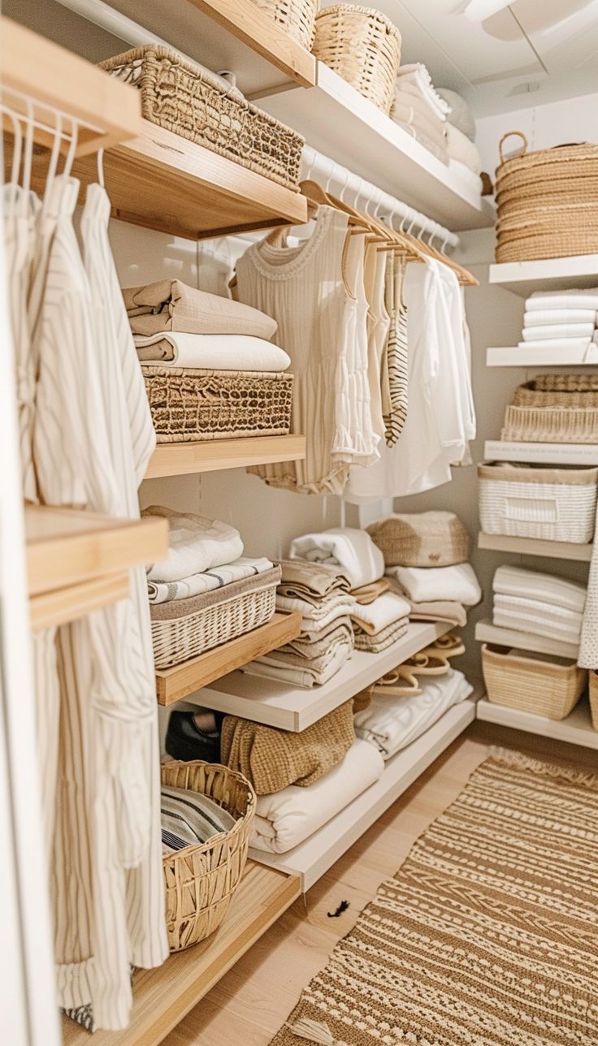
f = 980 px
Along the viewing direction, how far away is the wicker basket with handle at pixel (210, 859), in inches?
76.2 inches.
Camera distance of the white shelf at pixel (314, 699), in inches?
91.9 inches.
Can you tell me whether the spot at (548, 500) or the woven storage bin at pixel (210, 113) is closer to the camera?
The woven storage bin at pixel (210, 113).
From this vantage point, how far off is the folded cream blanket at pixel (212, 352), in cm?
188.2 centimeters.
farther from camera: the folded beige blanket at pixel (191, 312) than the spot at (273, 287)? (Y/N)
N.
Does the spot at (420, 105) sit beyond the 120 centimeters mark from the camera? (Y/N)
Y.
